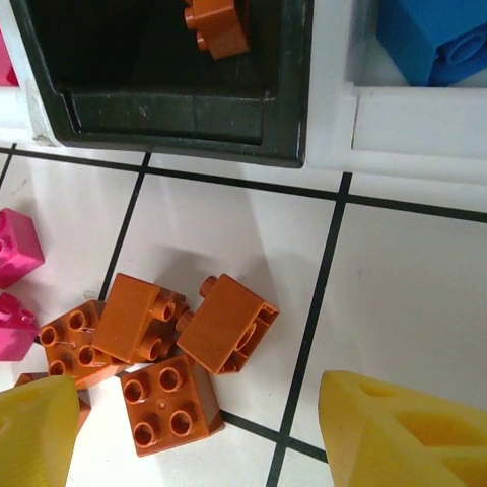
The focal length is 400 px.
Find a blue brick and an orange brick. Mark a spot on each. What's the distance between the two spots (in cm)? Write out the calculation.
Blue brick: at (441, 41), depth ≈ 13.4 cm
Orange brick: at (172, 408), depth ≈ 15.3 cm
Gap across the image ≈ 16.0 cm
Depth gap = 15.3 - 13.4 = 1.9 cm
Distance = √(gap across the image² + depth gap²) = √(16.0² + 1.9²) = 16.1 cm
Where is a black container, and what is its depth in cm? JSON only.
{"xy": [110, 88], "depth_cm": 17.2}
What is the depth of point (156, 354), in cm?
16.0
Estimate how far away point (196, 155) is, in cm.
16.9
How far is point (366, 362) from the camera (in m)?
0.149
